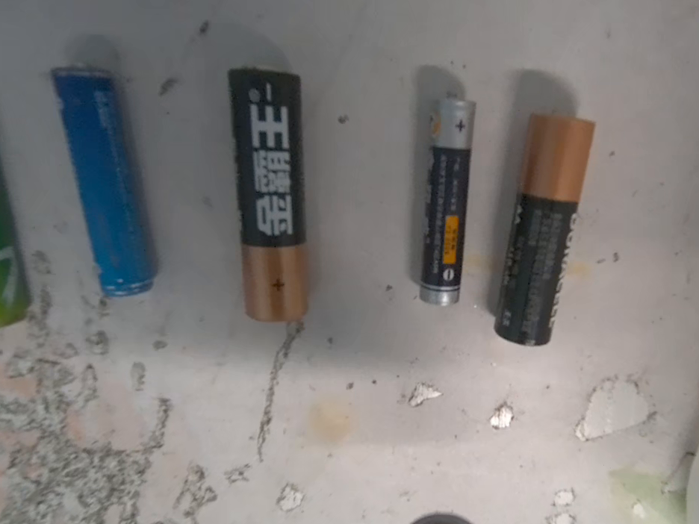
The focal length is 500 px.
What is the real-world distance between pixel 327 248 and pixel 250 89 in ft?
0.121

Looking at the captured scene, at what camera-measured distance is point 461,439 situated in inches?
5.35

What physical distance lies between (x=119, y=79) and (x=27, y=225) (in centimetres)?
3.9

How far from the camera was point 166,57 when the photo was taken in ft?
0.395

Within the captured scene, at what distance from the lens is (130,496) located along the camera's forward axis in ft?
0.491

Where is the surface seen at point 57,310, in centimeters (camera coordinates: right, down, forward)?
(-6.9, 1.2, 13.8)

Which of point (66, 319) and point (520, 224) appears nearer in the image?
point (520, 224)

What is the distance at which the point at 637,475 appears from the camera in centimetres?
13.4

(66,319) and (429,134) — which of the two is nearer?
(429,134)

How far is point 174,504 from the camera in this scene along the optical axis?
149mm

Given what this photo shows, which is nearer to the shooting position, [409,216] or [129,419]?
[409,216]

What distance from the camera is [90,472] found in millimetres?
149

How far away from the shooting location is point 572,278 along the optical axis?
0.122 m

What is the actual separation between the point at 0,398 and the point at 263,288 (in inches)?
3.10

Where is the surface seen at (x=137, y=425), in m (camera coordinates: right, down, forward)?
(-0.055, 0.042, 0.144)

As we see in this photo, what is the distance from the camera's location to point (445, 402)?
0.134 meters

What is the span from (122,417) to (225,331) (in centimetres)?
3.7

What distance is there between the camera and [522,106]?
0.373ft

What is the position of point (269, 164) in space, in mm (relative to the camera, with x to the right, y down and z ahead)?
(-15, -18, 111)

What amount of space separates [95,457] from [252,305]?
0.217 ft

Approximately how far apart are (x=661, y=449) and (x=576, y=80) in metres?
0.101
